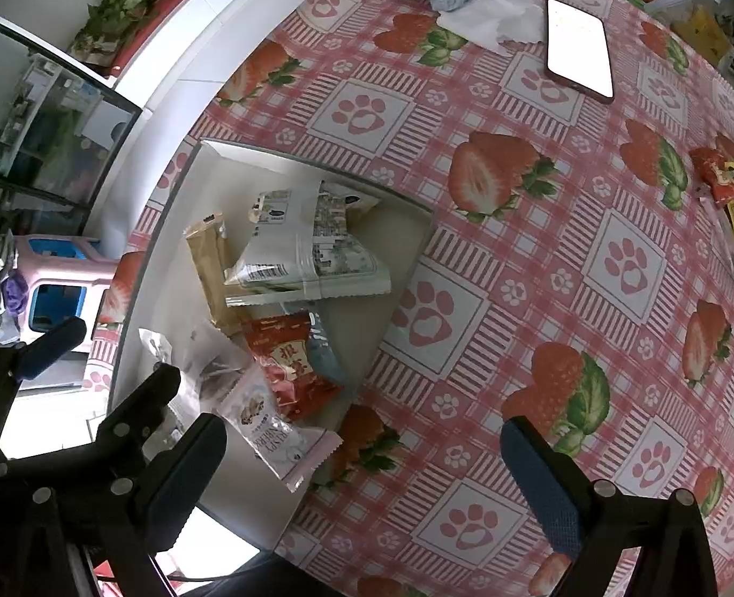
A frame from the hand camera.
Need the closer of pixel (326, 487) and the desk @ (572, 330) to the camera. Answer: the desk @ (572, 330)
What's the range from the camera to pixel (251, 472)? A rough figure will do. Don't use digits. Answer: two hundred forty-nine millimetres
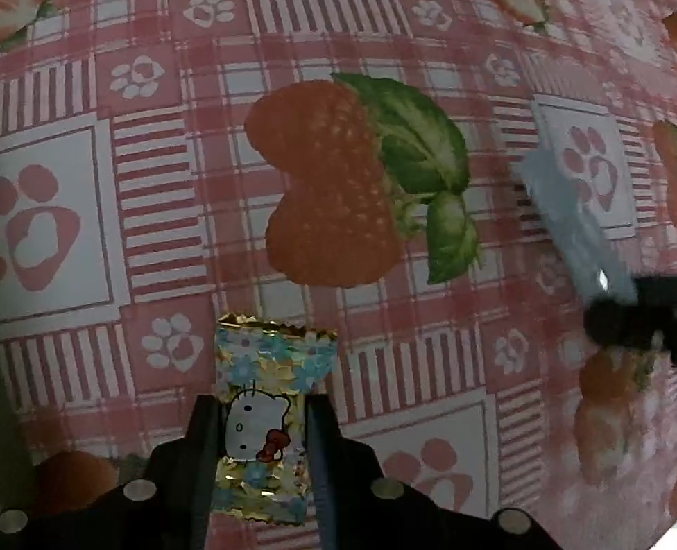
Need the closer of pixel (243, 84) and pixel (544, 427) to the camera. Answer: pixel (243, 84)
What's the range from the camera to the strawberry tablecloth @ (160, 216)? A rough figure will do. Don't use digits. Answer: one hundred thirty-two millimetres
